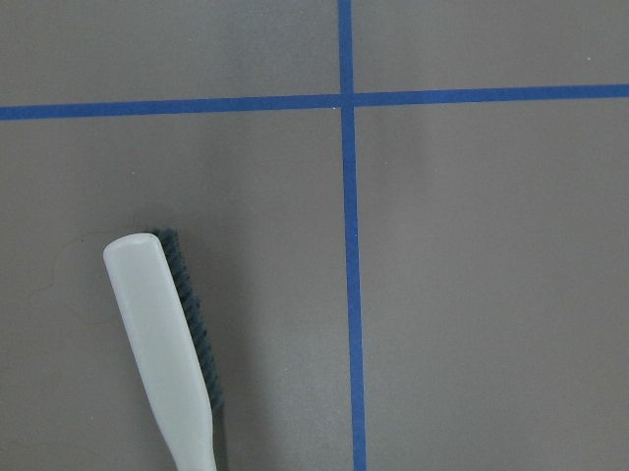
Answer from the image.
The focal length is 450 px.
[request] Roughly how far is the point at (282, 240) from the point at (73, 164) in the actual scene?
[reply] 17 centimetres
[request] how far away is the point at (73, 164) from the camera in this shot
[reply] 34 centimetres
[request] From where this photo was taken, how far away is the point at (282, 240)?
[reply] 35 centimetres
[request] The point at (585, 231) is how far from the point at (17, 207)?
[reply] 43 centimetres
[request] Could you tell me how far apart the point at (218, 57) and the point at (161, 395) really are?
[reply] 24 centimetres
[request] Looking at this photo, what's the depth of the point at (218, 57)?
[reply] 34 centimetres
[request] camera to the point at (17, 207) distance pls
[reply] 34 centimetres
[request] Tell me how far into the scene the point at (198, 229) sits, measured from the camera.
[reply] 35 centimetres
